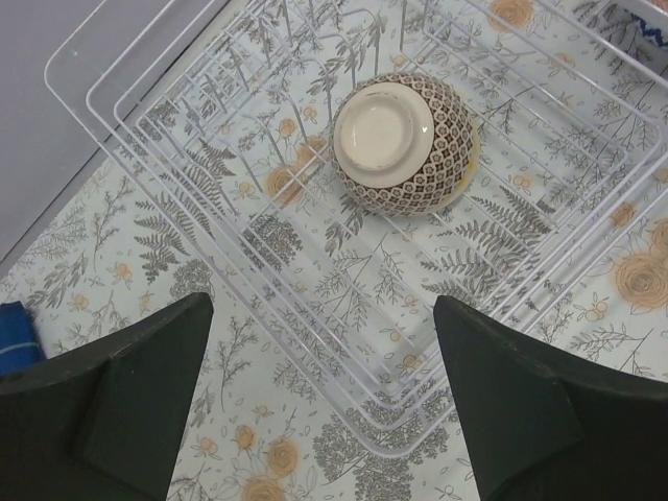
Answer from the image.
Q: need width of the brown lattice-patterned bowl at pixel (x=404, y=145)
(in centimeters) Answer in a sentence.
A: The span of the brown lattice-patterned bowl at pixel (x=404, y=145) from edge to edge is 11.5 centimeters.
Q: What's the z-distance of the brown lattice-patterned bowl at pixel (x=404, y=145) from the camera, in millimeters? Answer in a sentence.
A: The range from the camera to the brown lattice-patterned bowl at pixel (x=404, y=145) is 277 millimeters.
